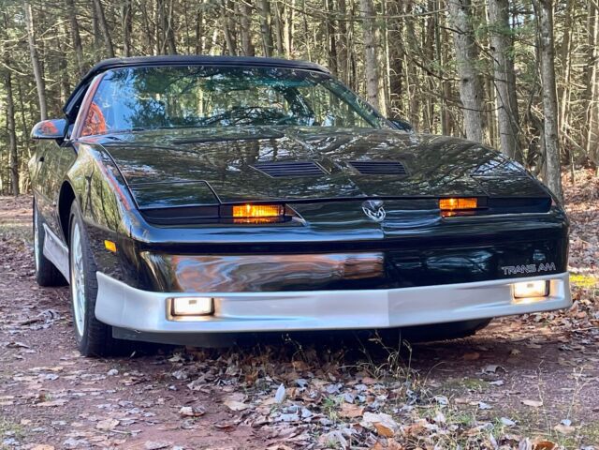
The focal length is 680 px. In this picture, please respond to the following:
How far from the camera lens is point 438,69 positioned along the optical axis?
10.1 meters

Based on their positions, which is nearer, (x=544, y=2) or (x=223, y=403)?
(x=223, y=403)

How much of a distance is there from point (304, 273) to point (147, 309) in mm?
695

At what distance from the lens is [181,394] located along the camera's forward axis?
3191 millimetres

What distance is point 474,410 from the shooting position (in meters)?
2.75

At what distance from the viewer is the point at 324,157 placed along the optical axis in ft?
11.5

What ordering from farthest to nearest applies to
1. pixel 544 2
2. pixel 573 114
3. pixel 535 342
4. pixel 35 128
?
pixel 573 114
pixel 544 2
pixel 35 128
pixel 535 342

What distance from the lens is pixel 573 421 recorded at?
2635mm

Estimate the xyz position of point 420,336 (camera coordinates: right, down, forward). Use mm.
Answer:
(603, 552, 3389)

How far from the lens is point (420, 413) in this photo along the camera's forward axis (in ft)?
8.92

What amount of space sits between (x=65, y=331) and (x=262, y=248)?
226 cm

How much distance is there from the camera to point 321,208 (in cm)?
301

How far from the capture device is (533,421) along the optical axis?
263 centimetres

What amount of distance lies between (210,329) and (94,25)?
17.5 meters

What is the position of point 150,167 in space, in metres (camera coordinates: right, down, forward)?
(-0.72, -0.28, 3.28)

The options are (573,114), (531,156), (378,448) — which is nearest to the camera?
(378,448)

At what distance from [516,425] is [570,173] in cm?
1567

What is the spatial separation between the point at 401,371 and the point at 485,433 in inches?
34.5

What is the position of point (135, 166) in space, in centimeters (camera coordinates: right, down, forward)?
(-79, -28, 329)

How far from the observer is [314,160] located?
3.44 m

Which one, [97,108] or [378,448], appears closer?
[378,448]

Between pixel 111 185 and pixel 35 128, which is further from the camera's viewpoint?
pixel 35 128

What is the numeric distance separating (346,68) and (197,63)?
48.7ft
